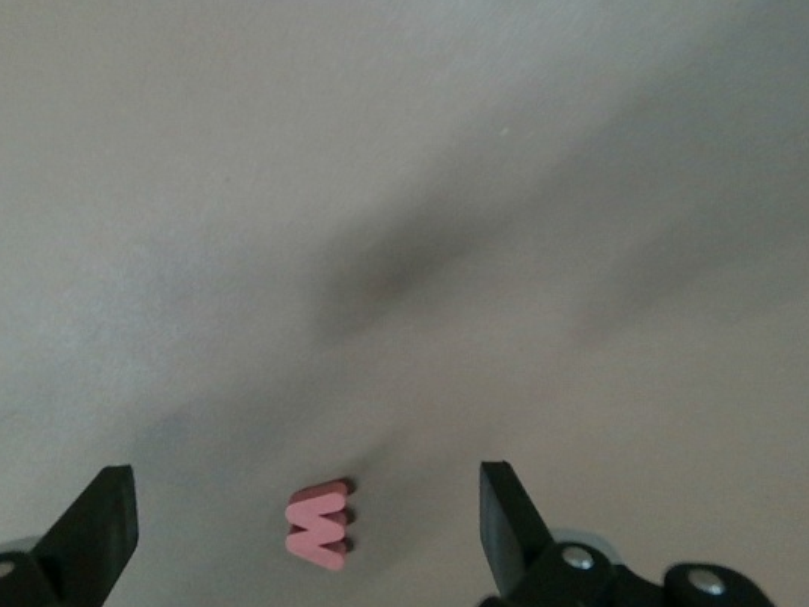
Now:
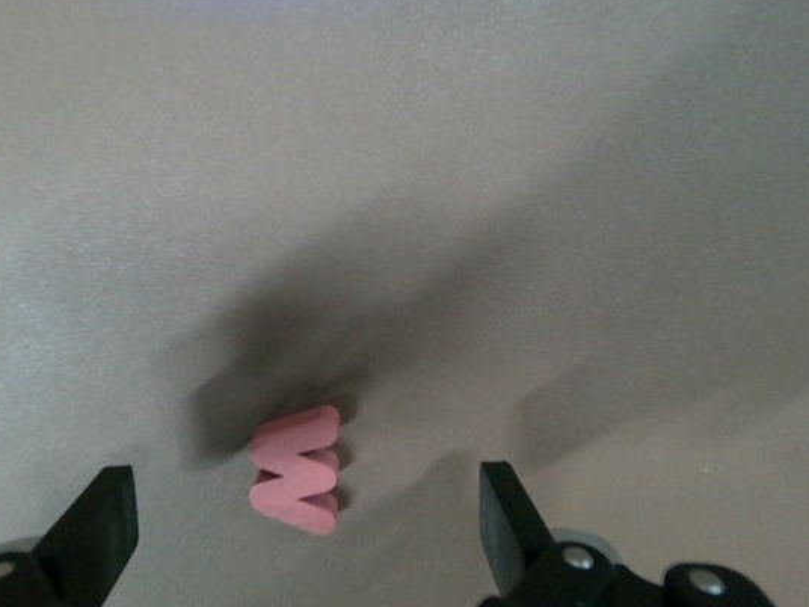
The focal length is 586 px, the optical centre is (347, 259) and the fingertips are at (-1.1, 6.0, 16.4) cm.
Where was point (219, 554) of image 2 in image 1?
[263, 582]
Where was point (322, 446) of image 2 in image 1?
[334, 510]
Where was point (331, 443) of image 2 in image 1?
[341, 508]
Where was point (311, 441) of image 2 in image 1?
[327, 507]
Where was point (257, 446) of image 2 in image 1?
[289, 510]
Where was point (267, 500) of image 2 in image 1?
[297, 545]
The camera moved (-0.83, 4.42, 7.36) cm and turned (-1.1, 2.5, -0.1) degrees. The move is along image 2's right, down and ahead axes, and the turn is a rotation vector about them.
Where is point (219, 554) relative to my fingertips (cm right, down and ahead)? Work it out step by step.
Same point in image 1: (263, 582)
Lens distortion: small
With the camera's turn undone = (263, 582) rotated by (1.1, -2.5, 0.1) degrees = (237, 570)
Parallax in x = 237 - 219 = 18 px
Pixels from centre = 237 - 347 = -110 px
Depth = (focal length * move right - pixels from centre * move ahead) / parallax = (586 * (-0.83) - (-110) * 7.36) / 18 = (-486.38 - (-809.6)) / 18 = 323.22 / 18 = 18.0 cm
Right of the camera ~ -4.0 cm
Down from the camera ~ 9.2 cm
From the fingertips = (right, down, depth) - fingertips = (-4.0, 9.2, 18.0) - (-1.1, 6.0, 16.4) = (-2.9, 3.2, 1.6) cm
Would the fingertips close on that exact spot? no
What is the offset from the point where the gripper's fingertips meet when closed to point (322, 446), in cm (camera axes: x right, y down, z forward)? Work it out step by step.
Same point in image 1: (334, 510)
Lens distortion: small
With the camera's turn undone = (334, 510) rotated by (1.1, -2.5, 0.1) degrees = (308, 497)
Parallax in y = 497 - 446 = 51 px
Pixels from centre = 497 - 259 = 238 px
Depth = (focal length * move down - pixels from centre * move ahead) / parallax = (586 * 4.42 - 238 * 7.36) / 51 = (2590.12 - 1751.68) / 51 = 838.44 / 51 = 16.4 cm
Right of the camera = (x - centre x) * depth / focal length = (322 - 347) * 16.4 / 586 = -0.7 cm
Down from the camera = (y - centre y) * depth / focal length = (446 - 259) * 16.4 / 586 = 5.2 cm
From the fingertips = (right, down, depth) - fingertips = (-0.7, 5.2, 16.4) - (-1.1, 6.0, 16.4) = (0.4, -0.8, 0.0) cm
Would the fingertips close on that exact spot? yes
